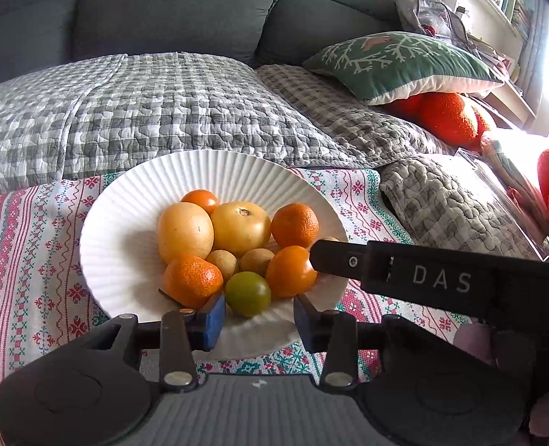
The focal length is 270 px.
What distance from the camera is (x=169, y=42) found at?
1.864 ft

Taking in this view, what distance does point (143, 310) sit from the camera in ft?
0.49

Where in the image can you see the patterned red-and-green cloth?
(30,250)

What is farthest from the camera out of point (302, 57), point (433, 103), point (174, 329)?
point (302, 57)

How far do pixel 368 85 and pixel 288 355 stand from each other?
44.1 centimetres

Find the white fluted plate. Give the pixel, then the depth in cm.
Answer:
(121, 250), 18.2 cm

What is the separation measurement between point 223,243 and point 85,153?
20.7 cm

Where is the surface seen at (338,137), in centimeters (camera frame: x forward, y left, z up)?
(40.6, -10.2, 13.5)

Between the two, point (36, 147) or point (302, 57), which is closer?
point (36, 147)

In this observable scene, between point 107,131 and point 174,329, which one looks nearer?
point 174,329

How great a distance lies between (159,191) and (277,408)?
0.23 meters

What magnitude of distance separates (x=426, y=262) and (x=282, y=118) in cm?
32.2

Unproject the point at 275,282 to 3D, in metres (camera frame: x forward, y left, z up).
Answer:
(0.176, -0.001, -0.039)

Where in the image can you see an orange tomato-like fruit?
[290,271]

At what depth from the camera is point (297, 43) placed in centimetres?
67.7

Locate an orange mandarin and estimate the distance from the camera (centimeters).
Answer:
(192, 279), 15.5 centimeters

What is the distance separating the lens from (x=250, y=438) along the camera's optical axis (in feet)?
0.13

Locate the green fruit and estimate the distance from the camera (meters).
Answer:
(247, 294), 0.161 meters

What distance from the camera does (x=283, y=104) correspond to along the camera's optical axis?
16.13 inches

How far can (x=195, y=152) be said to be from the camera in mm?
267

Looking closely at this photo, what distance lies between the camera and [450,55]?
1.242ft

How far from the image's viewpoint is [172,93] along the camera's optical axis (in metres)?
0.34
